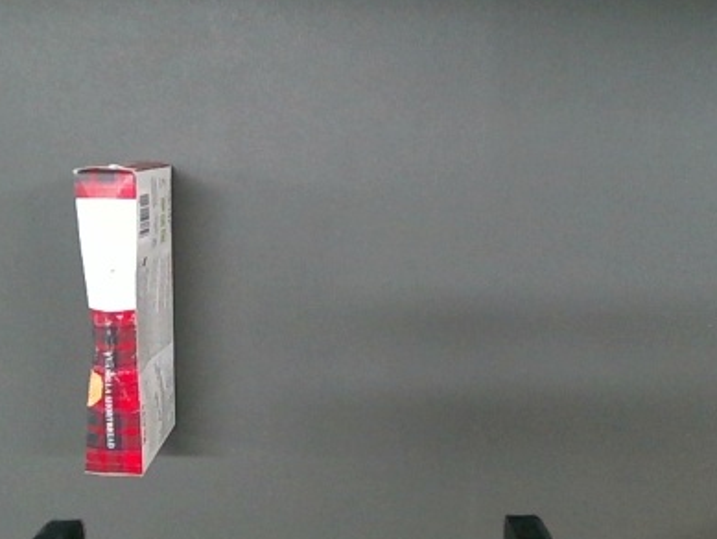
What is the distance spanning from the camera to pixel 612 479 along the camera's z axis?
0.571 metres

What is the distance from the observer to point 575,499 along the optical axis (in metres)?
0.573

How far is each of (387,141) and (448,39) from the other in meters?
0.083

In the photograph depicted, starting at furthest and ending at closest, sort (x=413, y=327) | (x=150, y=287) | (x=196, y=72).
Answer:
(x=413, y=327)
(x=196, y=72)
(x=150, y=287)

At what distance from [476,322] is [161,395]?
9.45 inches

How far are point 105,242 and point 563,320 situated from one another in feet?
1.103

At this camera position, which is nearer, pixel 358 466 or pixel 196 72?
pixel 196 72

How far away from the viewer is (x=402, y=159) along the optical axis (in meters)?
0.528

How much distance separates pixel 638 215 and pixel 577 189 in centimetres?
5.1

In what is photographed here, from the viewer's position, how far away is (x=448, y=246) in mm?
538

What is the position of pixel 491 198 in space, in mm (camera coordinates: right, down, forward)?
(98, -52, 534)

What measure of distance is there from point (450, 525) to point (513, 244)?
0.231 metres

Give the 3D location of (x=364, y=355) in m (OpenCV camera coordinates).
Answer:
(0.004, 0.066, 0.548)

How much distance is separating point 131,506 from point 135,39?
35.7 centimetres

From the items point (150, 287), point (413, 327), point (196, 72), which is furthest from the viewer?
point (413, 327)

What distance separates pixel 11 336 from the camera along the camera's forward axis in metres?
0.536

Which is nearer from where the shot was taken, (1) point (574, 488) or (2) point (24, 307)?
(2) point (24, 307)

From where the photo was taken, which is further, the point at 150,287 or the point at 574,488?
the point at 574,488

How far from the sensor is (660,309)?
0.551 metres

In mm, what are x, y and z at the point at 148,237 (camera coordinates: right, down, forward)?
(-136, -21, 459)

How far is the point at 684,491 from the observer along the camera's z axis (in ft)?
1.883

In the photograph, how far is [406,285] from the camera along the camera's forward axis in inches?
21.33

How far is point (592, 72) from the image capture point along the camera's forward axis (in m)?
0.522
